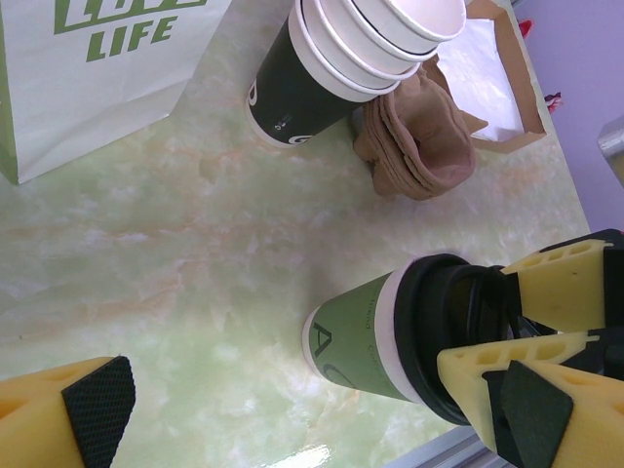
(1) Determine the displacement, expressed in the gripper frame, that brings the fingertips to the bag @ column 94, row 70. Use millimetres. Format: JSON Use signs: + is right and down and forward.
Solution: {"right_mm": -102, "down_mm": -53, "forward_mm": 116}
(2) Is the gripper lined up with the cup @ column 414, row 24 to within 50 millimeters? Format: JSON
Solution: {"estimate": false}
(3) How far to go forward till I'm level with the cup @ column 414, row 24 (millimetres)? Format: JSON
Solution: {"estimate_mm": 151}
